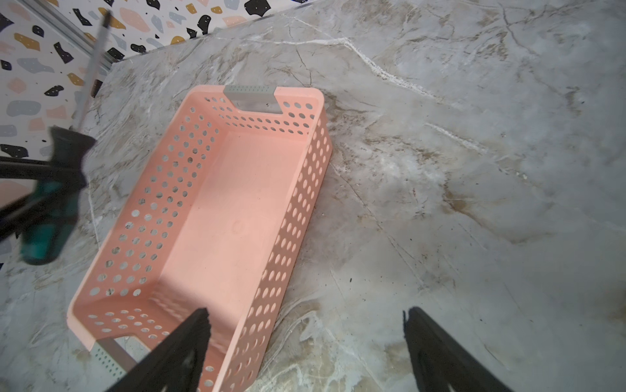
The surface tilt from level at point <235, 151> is 1 deg.
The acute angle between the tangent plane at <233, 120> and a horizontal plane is 86 deg.
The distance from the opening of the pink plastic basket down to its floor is 79mm.
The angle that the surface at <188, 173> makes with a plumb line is 4 deg.
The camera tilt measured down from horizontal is 62 deg.
